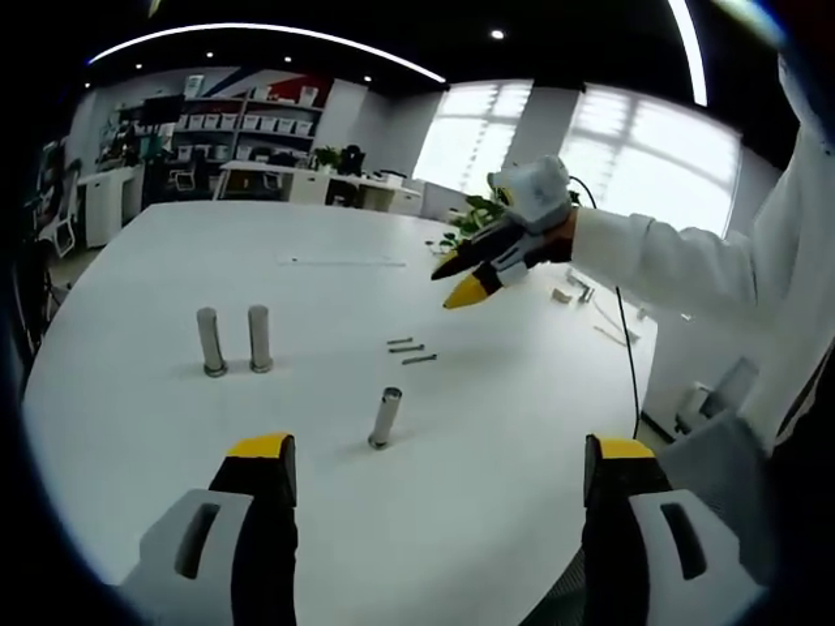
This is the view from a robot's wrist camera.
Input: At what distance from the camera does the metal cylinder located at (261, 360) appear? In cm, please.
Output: 22.7 centimeters
